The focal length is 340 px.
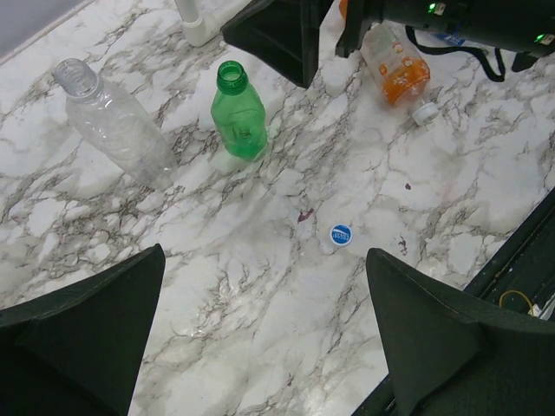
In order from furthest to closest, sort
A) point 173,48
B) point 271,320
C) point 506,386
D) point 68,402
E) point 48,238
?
1. point 173,48
2. point 48,238
3. point 271,320
4. point 68,402
5. point 506,386

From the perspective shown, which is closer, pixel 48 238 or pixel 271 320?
pixel 271 320

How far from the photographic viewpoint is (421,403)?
0.093 metres

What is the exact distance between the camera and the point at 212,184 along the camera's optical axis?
0.468m

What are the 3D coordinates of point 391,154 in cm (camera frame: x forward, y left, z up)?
(47.6, -15.6, 8.1)

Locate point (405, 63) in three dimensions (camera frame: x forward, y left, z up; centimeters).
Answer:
(44.4, -16.4, 19.6)

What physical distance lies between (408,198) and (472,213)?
0.287 ft

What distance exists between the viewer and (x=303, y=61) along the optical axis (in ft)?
0.734

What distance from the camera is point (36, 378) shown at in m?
0.071

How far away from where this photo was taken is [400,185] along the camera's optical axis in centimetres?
46.5

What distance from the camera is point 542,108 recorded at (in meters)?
0.492

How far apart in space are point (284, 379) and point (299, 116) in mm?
350

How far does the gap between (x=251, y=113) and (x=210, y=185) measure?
13.3cm

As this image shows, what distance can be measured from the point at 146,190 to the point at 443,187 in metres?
0.408

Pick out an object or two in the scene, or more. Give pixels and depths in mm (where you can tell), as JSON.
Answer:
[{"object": "clear bottle", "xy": [113, 121]}, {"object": "green bottle", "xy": [238, 111], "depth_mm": 363}, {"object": "orange bottle", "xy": [394, 66], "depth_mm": 451}, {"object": "white cap", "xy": [425, 111], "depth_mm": 460}]

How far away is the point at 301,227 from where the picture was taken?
0.451 meters

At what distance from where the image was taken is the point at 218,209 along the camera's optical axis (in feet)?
1.504

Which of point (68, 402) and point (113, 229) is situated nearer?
point (68, 402)
